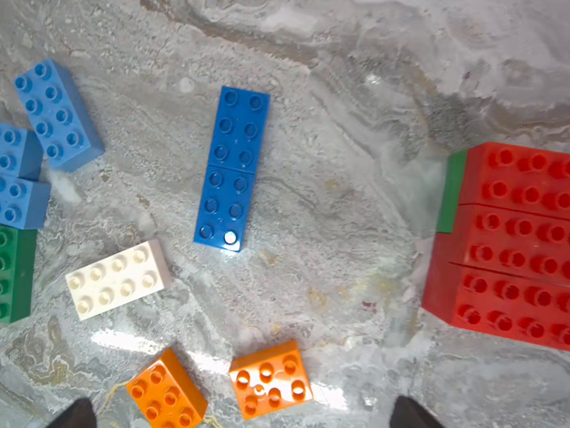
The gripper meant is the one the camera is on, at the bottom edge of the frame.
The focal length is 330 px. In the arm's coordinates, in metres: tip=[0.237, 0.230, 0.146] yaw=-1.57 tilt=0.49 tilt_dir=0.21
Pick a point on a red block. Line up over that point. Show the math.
Red block: pixel (554, 184)
Spot straight below the gripper: (263, 312)
Error right in the picture ≈ 0.156 m
Error up in the picture ≈ 0.076 m
Picture right, in the arm's axes = (cos(yaw), sin(yaw)) = (cos(-1.57), sin(-1.57)) = (0.001, -1.000)
Picture up, in the arm's axes = (-sin(yaw), cos(yaw)) = (1.000, 0.001)
Move = error right × picture right + error up × picture up = 0.156 × (0.001, -1.000) + 0.076 × (1.000, 0.001) = (0.076, -0.156) m
Goal = tip + move = (0.237, 0.230) + (0.076, -0.156) = (0.313, 0.074) m
Length of the move = √(0.076² + (-0.156)²) = 0.174 m
Lined up to begin with (within 0.02 m)? 0.174 ≥ 0.02, so no
